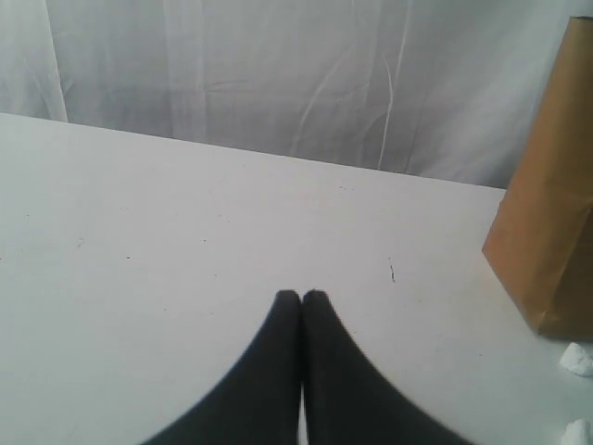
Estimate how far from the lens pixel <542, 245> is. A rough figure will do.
16 inches
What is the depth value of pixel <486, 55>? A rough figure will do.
28 inches
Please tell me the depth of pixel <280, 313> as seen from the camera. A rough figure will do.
4 inches
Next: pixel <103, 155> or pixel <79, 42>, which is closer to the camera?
Pixel <103, 155>
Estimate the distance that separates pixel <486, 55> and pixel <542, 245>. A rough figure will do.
16 inches
